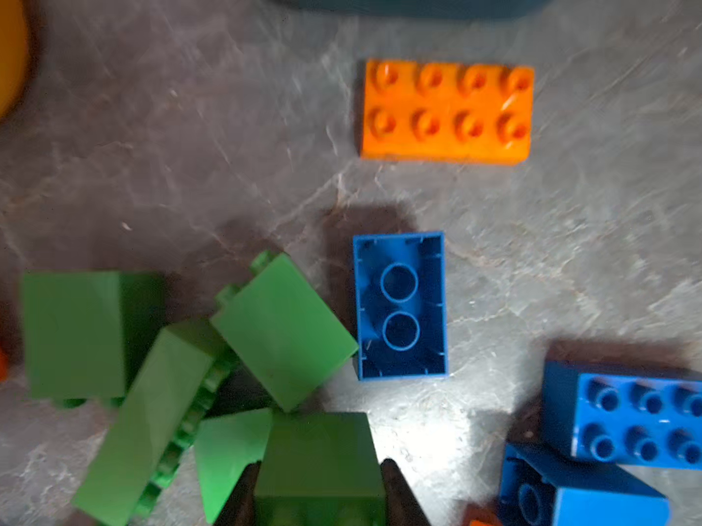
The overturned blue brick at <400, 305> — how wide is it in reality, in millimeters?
32mm.
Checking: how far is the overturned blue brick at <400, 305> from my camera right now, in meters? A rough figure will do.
0.12m.
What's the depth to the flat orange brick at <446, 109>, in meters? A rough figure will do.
0.13m.
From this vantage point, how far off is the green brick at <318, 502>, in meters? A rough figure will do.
0.08m.
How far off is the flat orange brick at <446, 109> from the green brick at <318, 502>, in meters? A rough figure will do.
0.13m.
